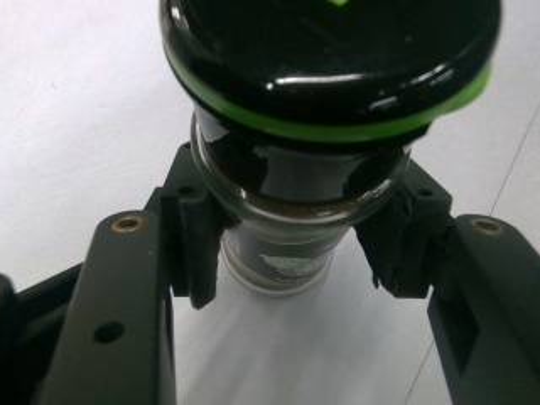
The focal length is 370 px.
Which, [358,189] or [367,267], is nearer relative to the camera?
[358,189]

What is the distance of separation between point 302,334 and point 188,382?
4.2 cm

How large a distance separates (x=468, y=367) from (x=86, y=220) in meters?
0.14

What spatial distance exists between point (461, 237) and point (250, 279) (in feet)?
0.22

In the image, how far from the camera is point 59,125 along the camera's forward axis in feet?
0.53

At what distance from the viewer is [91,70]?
175mm

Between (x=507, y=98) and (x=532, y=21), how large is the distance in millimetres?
61

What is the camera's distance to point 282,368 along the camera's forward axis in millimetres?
123

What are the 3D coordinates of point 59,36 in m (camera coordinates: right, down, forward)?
(-0.107, -0.084, 0.183)

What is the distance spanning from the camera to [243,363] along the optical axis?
124 millimetres

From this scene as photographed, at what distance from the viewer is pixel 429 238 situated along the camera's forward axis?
71 mm

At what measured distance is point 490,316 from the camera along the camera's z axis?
51 mm

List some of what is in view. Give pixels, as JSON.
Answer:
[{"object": "small glass jar", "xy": [289, 220]}]

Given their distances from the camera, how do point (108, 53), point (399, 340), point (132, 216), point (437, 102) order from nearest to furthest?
point (437, 102) → point (132, 216) → point (399, 340) → point (108, 53)

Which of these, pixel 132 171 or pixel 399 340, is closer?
pixel 399 340

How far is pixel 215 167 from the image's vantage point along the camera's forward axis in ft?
0.21

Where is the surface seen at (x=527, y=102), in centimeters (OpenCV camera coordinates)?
(12.3, -4.8, 17.5)

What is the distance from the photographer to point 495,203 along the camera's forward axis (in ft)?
0.50
